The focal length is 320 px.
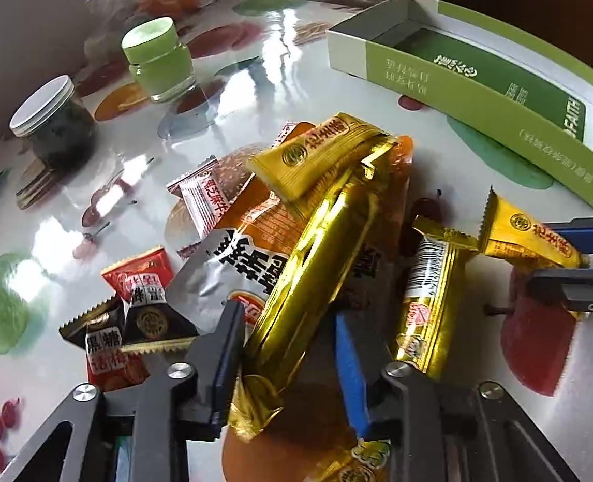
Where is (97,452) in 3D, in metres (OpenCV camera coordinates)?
(-0.045, 0.049, 0.050)

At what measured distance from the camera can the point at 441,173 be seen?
17.1 centimetres

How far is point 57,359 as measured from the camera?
13.6cm

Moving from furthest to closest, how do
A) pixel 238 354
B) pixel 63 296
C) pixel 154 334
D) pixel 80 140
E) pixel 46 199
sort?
1. pixel 80 140
2. pixel 46 199
3. pixel 63 296
4. pixel 154 334
5. pixel 238 354

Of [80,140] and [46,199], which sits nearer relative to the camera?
[46,199]

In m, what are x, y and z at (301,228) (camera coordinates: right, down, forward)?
(0.002, -0.006, 0.143)

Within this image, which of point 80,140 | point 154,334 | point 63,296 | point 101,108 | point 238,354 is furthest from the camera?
point 101,108

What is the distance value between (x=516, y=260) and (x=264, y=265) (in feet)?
0.382

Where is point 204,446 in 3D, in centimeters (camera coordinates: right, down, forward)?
(-3.9, 9.0, 11.3)

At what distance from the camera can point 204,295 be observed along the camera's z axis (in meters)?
0.133

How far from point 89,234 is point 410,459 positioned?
0.210 meters

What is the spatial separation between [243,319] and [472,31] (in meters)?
0.336

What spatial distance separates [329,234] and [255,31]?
0.296 metres

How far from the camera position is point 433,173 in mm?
172

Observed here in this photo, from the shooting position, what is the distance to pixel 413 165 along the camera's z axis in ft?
0.578

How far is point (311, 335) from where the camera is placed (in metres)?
0.113

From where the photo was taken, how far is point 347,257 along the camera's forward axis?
0.121 meters

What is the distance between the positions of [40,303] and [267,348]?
16.3 cm

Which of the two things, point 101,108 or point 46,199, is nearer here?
point 46,199

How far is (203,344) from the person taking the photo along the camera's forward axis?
9.2cm

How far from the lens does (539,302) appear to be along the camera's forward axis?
0.416 feet

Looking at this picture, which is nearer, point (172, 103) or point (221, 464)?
point (221, 464)

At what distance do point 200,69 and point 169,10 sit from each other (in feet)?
0.648
